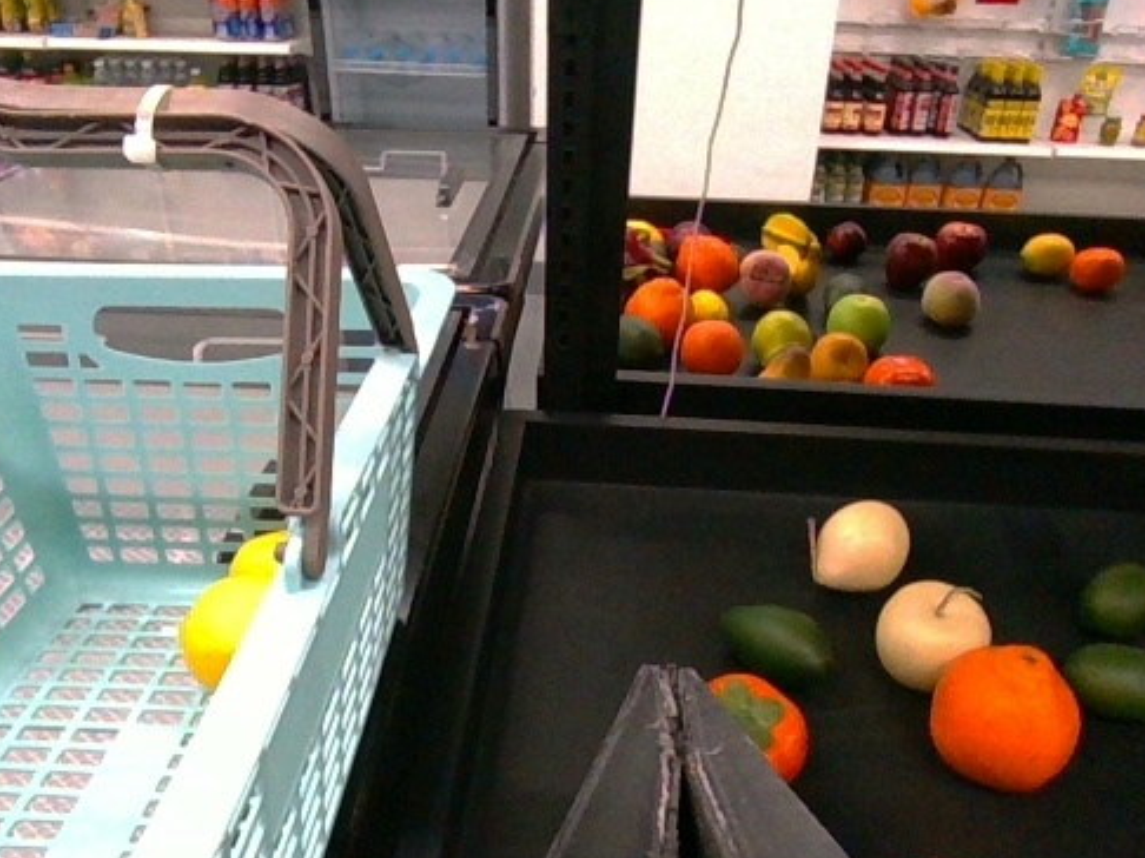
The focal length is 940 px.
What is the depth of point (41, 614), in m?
0.52
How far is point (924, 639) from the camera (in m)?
0.70
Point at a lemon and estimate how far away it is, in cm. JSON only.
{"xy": [210, 632], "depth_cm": 43.7}
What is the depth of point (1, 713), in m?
0.46
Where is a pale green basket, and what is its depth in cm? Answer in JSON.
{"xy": [74, 837], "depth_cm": 40.4}
